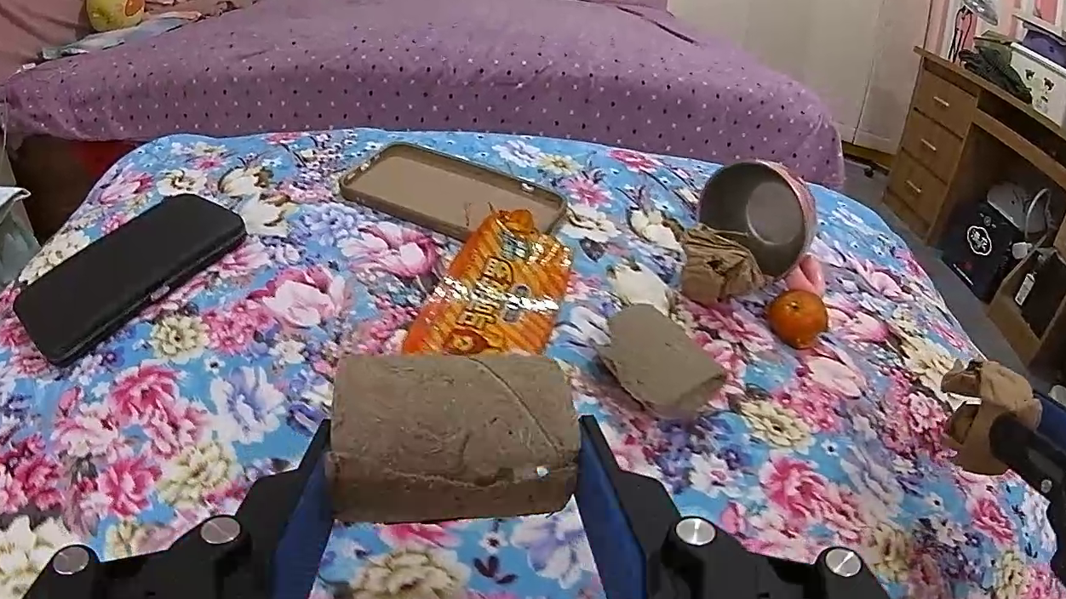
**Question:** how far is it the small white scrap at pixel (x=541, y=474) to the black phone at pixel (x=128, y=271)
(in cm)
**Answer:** About 27.0 cm.

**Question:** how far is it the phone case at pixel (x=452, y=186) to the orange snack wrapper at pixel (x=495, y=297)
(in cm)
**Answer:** About 11.6 cm.

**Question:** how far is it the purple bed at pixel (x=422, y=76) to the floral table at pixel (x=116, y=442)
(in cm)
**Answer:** About 84.5 cm.

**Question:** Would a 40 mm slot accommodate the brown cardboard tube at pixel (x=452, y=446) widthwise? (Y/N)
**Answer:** N

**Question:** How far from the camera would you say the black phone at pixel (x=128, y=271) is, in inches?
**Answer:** About 10.5 in.

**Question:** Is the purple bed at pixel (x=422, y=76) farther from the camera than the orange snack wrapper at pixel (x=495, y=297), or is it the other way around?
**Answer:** The purple bed is farther.

